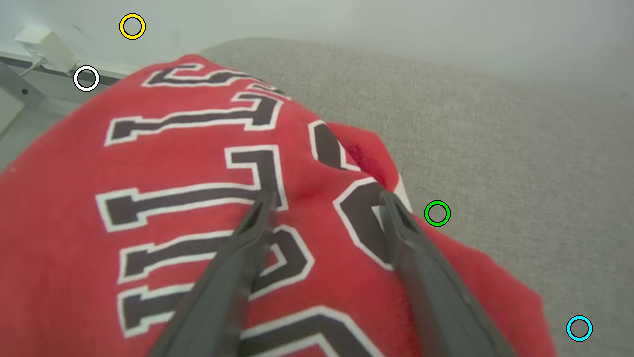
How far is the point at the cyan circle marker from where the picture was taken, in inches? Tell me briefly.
It's roughly 4.6 in from the lens.
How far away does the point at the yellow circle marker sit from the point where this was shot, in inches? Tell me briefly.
It's roughly 19.9 in from the lens.
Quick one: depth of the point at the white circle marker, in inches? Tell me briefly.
Looks like 26.0 in.
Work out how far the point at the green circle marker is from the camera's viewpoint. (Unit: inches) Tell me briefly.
I'd say 5.7 in.
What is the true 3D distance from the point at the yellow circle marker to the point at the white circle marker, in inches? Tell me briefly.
Roughly 11.4 in in a straight line.
